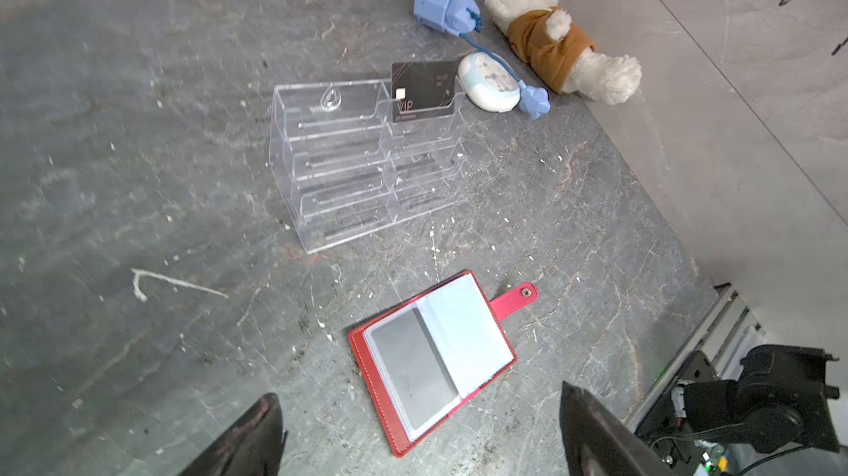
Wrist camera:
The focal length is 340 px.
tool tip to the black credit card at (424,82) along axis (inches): 13
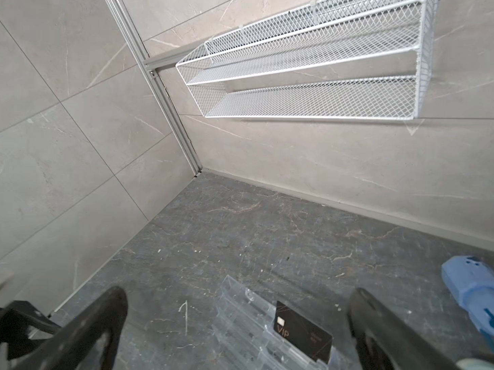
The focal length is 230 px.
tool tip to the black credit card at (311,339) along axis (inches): 5
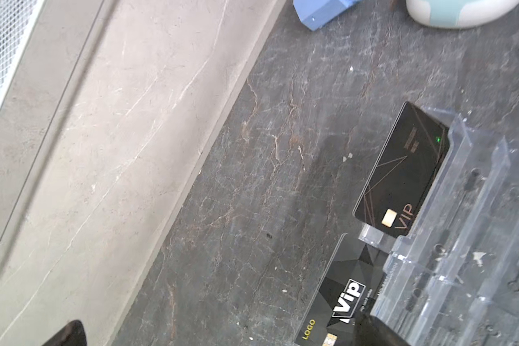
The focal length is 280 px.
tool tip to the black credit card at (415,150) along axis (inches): 5
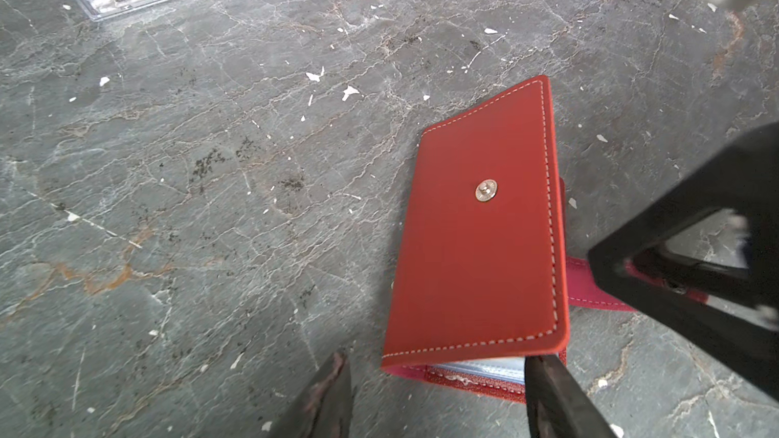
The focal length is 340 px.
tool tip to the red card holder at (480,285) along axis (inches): 1
